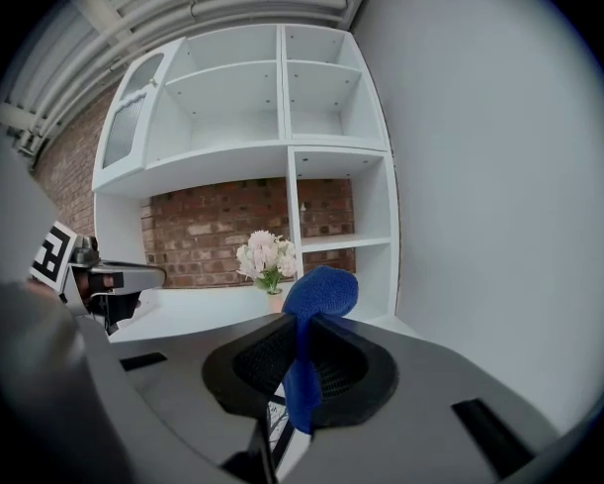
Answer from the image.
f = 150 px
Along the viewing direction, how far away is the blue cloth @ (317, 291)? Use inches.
4.4 in.
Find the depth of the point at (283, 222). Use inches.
25.3 in.
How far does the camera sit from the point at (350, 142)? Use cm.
33.6 cm.
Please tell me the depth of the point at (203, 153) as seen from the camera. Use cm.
29.8 cm.
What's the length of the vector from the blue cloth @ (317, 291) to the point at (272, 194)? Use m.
0.586 m.
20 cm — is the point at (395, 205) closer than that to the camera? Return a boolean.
False
